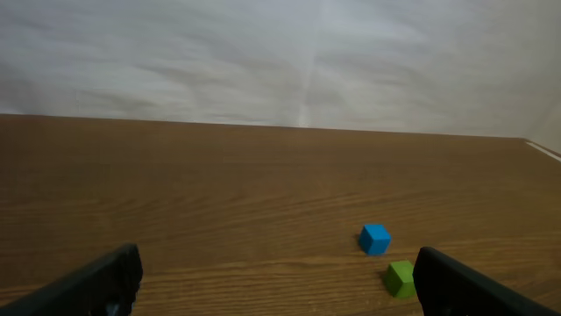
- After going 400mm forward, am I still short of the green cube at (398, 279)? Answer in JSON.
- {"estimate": false}
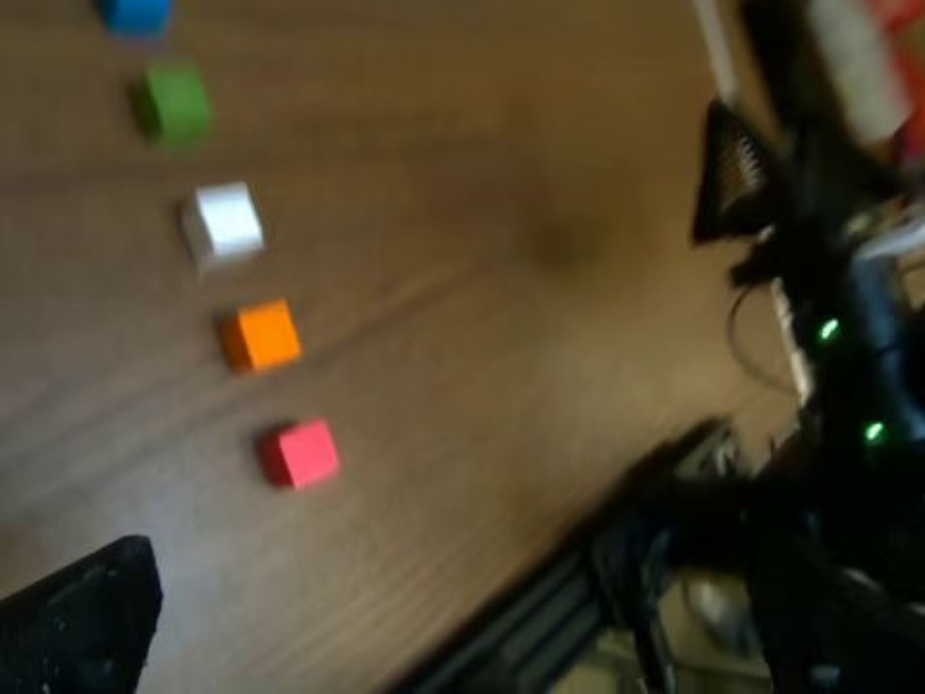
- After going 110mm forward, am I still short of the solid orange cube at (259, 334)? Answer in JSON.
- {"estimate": true}
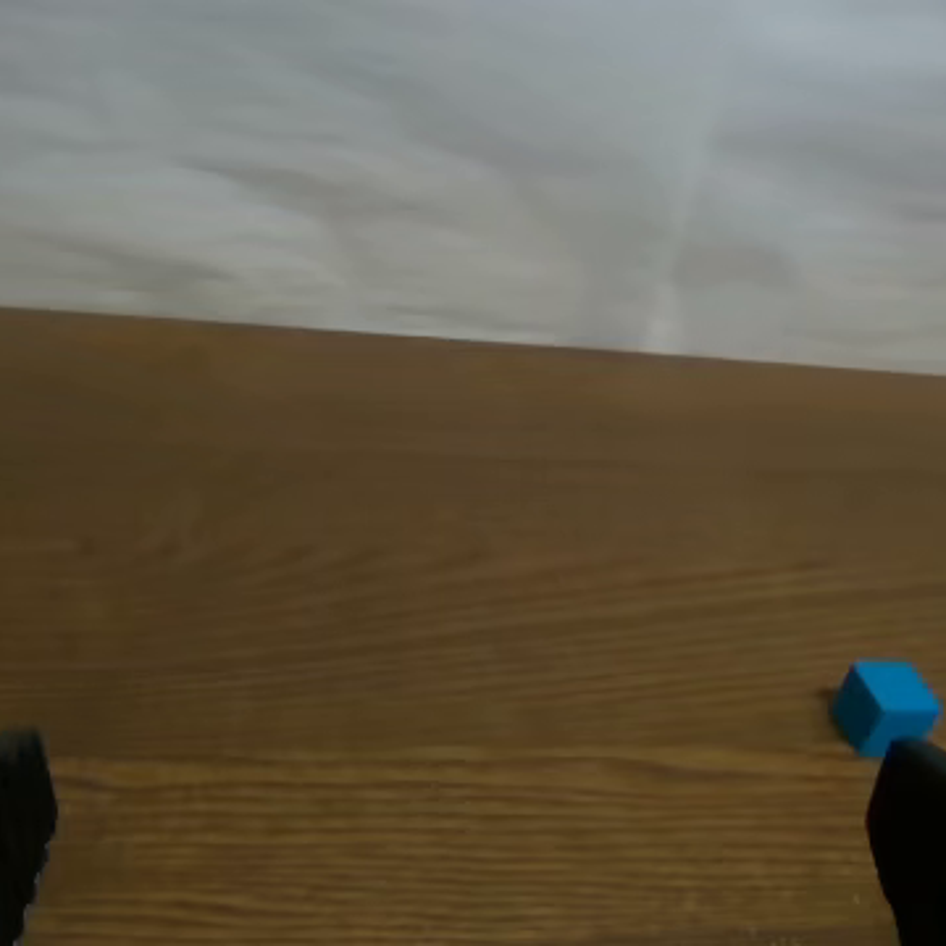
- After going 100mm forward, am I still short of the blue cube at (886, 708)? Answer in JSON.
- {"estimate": true}
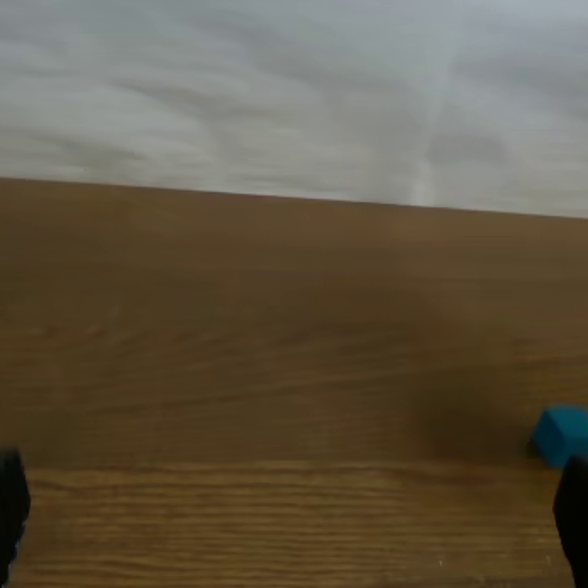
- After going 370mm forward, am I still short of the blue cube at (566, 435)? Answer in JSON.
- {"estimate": false}
